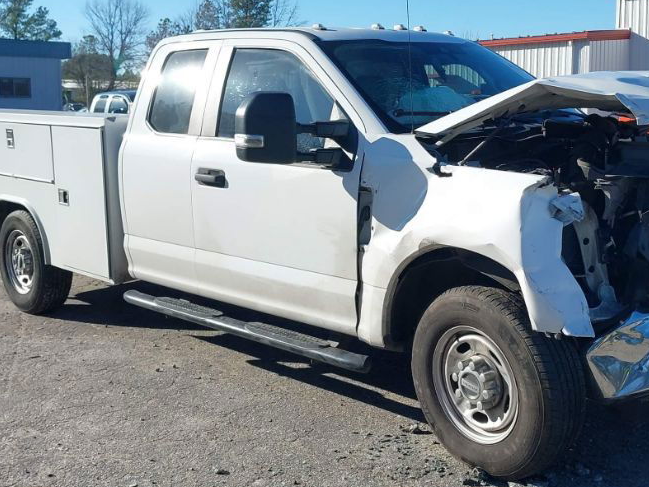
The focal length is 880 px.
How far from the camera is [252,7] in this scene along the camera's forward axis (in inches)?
937

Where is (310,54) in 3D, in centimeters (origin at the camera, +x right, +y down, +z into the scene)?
(-8, -108, 501)

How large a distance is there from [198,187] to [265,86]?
767 mm

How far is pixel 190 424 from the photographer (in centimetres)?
498

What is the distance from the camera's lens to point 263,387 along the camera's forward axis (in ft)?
18.1

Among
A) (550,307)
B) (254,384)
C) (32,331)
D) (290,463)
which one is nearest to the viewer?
(550,307)

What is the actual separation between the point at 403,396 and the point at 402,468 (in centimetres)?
100

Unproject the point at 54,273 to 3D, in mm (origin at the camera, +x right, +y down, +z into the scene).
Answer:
(-2124, 230, 7156)

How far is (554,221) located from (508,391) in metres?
0.85

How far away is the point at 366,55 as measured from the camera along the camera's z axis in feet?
16.7

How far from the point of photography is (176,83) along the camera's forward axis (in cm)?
592

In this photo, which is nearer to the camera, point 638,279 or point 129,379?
point 638,279

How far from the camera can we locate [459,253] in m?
4.15

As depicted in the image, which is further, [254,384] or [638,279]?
[254,384]

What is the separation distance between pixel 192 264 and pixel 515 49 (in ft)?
98.8

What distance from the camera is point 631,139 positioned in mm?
4873

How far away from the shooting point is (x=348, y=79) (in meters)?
4.82

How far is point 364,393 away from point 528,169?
5.95 ft

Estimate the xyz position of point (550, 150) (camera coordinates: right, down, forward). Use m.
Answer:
(1.18, -0.49, 4.53)

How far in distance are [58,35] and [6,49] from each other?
34301 millimetres

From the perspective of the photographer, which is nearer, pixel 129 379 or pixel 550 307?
pixel 550 307

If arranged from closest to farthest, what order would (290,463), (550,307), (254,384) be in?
(550,307) < (290,463) < (254,384)

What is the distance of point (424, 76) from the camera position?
16.9 feet
